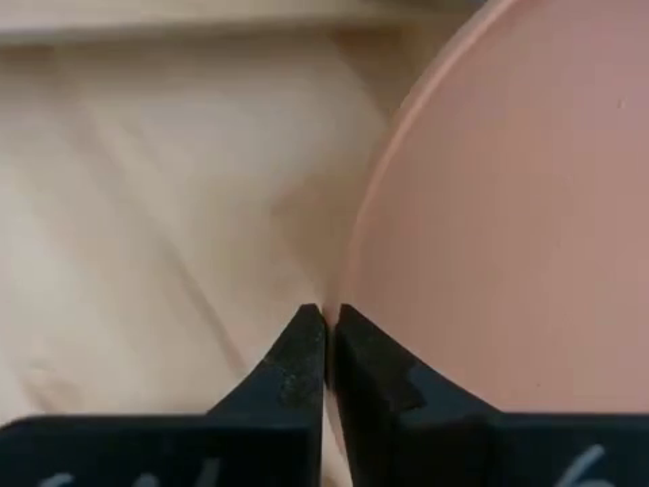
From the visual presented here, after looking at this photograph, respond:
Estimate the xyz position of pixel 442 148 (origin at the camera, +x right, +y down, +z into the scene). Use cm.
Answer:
(3.0, -2.4, 11.4)

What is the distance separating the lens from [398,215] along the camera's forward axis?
0.115 m

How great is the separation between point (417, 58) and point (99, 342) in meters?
0.194

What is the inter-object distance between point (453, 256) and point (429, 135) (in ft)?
0.111

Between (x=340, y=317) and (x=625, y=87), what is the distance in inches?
4.14

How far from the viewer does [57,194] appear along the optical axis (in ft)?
0.597

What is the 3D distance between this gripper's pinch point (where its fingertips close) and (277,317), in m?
0.096

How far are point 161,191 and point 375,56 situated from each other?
0.114 m

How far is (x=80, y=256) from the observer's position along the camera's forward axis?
18.5cm

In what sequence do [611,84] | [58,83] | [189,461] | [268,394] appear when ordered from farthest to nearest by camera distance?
1. [58,83]
2. [611,84]
3. [268,394]
4. [189,461]

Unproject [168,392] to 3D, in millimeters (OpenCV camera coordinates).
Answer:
(-72, 69, 196)

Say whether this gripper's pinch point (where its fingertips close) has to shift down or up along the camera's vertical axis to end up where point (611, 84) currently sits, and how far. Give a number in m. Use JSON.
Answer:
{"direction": "up", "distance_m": 0.063}

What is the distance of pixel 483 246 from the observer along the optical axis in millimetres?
126

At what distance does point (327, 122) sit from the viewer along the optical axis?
0.198m

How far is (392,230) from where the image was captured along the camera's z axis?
0.378 ft

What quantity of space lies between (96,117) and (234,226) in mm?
76

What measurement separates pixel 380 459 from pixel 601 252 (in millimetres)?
110

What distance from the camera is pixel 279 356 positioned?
7.5 cm

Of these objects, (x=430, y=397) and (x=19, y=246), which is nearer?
(x=430, y=397)

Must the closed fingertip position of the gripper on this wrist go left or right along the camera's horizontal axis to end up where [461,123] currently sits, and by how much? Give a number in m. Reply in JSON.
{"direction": "right", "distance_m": 0.033}

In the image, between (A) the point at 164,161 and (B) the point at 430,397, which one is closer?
(B) the point at 430,397

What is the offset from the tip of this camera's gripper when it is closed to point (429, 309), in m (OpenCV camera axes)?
(0.028, -0.001, 0.015)

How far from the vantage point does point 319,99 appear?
0.196 meters

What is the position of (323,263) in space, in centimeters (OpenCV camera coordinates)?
(-0.1, 0.9, 20.3)

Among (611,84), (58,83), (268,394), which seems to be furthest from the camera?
(58,83)

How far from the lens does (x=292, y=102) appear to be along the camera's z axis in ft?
0.639

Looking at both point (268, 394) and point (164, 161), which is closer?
point (268, 394)
